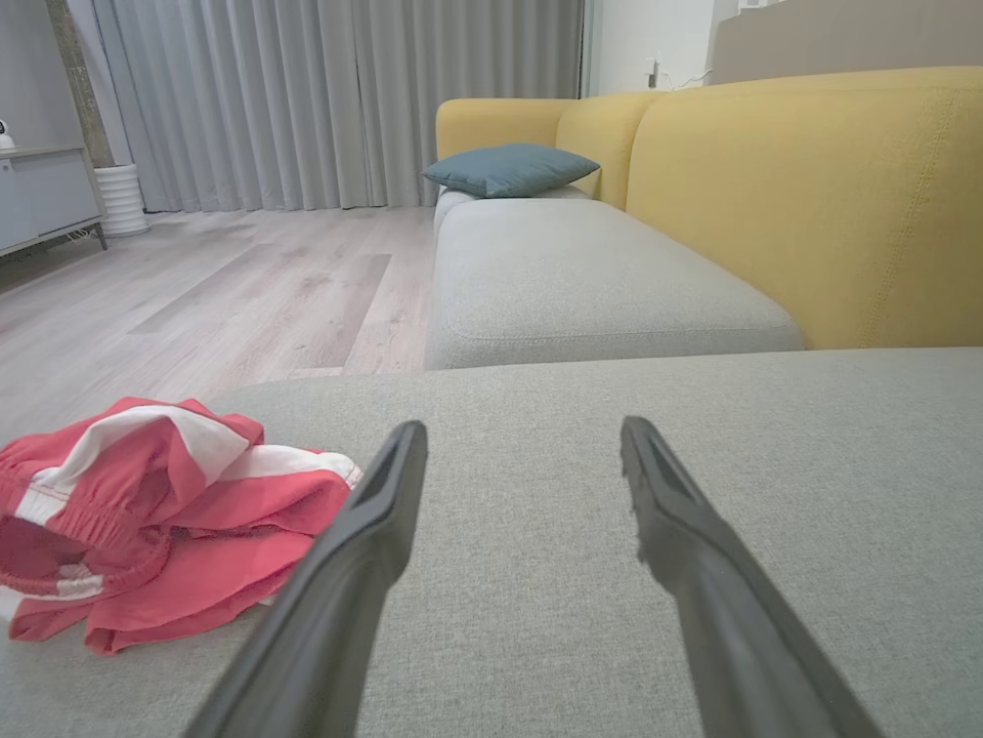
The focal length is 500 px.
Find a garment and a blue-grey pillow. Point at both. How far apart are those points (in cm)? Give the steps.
Garment: pixel (164, 514), depth ≈ 25.0 cm
Blue-grey pillow: pixel (514, 170), depth ≈ 166.2 cm
Gap in the image plane ≈ 81.4 cm
Depth gap = 166.2 − 25.0 = 141.2 cm
Straight-line distance = √(gap in the image plane² + depth gap²) = √(81.4² + 141.2²) = 163.0 cm
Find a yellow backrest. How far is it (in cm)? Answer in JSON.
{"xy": [883, 191], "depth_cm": 64.2}
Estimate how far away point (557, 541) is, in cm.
29.4
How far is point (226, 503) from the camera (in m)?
0.28
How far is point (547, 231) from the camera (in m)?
1.13
